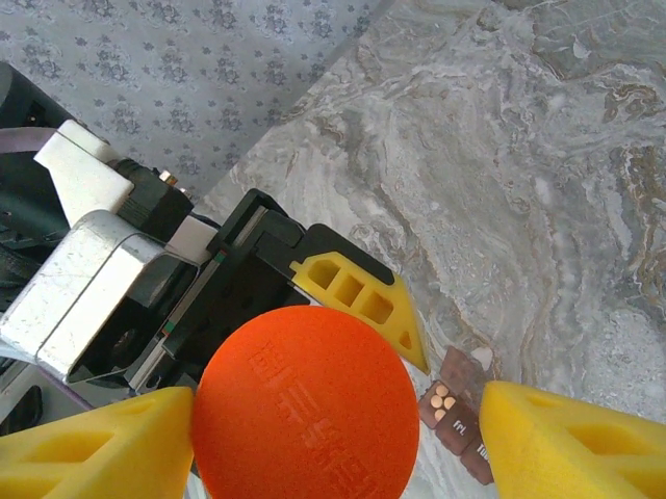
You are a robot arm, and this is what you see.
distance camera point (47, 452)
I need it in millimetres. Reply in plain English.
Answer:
The camera sees point (47, 452) at a depth of 68 millimetres.
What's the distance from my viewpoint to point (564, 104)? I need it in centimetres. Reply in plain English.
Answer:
The depth of point (564, 104) is 43.8 centimetres.
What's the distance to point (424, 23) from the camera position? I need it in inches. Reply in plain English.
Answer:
The estimated depth of point (424, 23) from the camera is 24.1 inches.
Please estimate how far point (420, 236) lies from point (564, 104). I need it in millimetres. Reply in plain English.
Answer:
The distance from point (420, 236) to point (564, 104) is 210 millimetres.
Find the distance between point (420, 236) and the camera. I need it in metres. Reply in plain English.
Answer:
From the viewpoint of this photo, point (420, 236) is 0.468 metres away.
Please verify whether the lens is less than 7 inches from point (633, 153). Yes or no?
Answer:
No.
